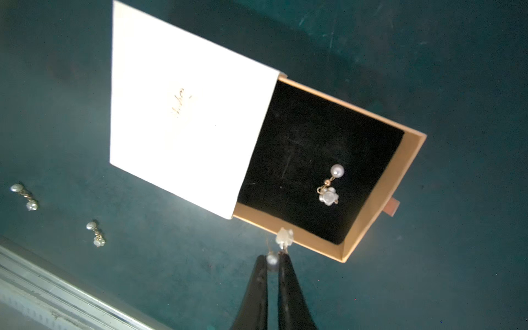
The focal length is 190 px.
[request] in the frame, does the box at 233,136 sit left or right of the earring at 329,197?
[reply] left
[request] In the picture, does the path from the box at 233,136 to the earring at 329,197 go down or up?
[reply] down
[request] Is the box at 233,136 narrow enough for a 200 mm grip? True or false?
[reply] True.
